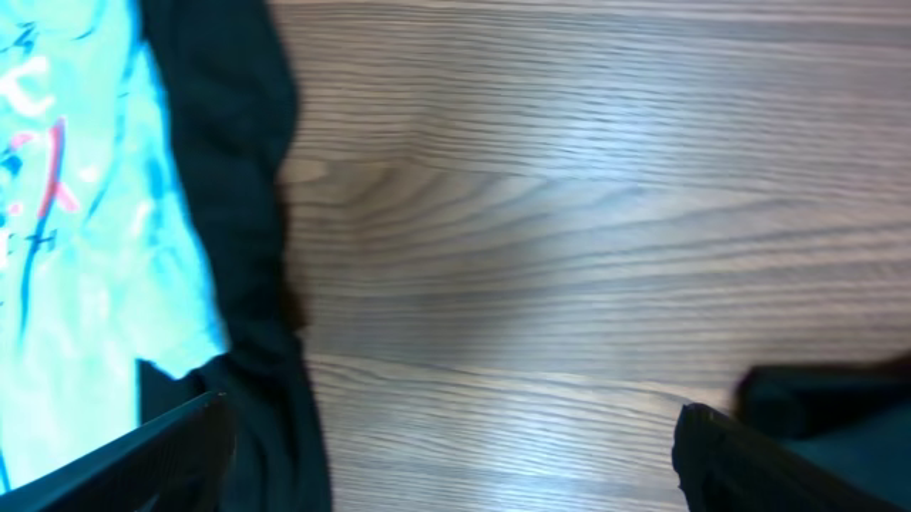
### Is the fingertip distance to the black garment at (225,73) shorter than 50 centimeters?
A: No
B: Yes
B

### Under 50 centimeters from my fingertips to the cloth at (106,286)?
A: Yes
B: No
A

